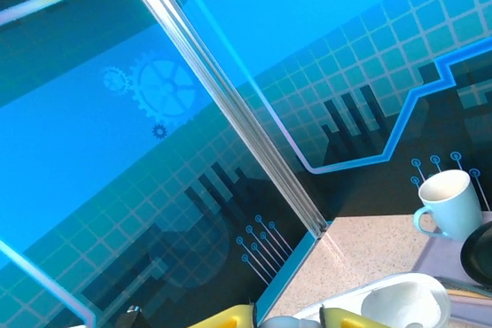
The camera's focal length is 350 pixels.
Edge to edge, the mug at (451, 206) spans 0.102 metres.
In camera coordinates, the open case lid at (403, 305) has a depth of 0.115 metres.
